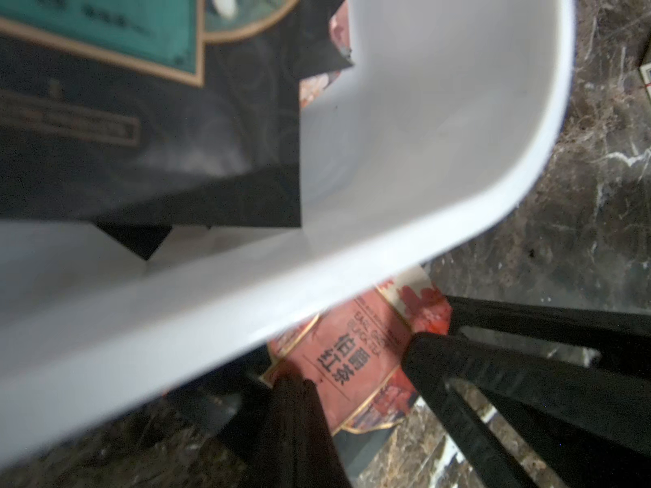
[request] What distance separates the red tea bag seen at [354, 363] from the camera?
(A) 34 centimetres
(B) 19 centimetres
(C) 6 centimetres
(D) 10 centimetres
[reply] D
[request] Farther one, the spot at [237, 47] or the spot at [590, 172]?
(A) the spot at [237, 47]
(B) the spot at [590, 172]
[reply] B
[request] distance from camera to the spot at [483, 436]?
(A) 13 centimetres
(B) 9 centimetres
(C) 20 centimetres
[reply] B
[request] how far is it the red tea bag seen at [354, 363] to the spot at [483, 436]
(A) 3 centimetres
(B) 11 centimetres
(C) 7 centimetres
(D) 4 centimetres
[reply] D
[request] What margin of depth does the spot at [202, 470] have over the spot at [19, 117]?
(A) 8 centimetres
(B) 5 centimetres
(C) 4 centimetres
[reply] B
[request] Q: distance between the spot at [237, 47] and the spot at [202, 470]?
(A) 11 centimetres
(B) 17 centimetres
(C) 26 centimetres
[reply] A
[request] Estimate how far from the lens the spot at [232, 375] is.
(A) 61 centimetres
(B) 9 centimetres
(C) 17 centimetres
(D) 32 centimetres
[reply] B
